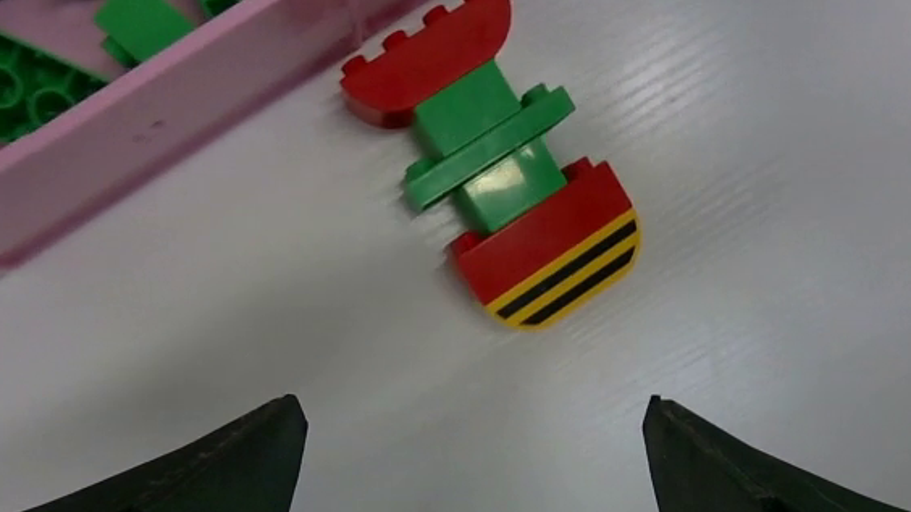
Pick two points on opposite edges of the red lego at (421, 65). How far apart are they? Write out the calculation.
True size ≈ 6.1 cm
Opposite edges: (352, 109), (509, 9)
Size in the image = √((509 − 352)² + (109 − 9)²) = 186 px
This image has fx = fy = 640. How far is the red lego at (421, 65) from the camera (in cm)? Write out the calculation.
Depth = focal length × true size / size in the image = 640 × 6.1 / 186 = 21.0 cm
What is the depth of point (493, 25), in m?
0.206
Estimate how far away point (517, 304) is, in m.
0.219
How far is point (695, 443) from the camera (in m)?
0.112
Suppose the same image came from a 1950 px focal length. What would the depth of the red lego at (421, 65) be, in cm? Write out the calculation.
Depth = focal length × true size / size in the image = 1950 × 6.1 / 186 = 64.0 cm
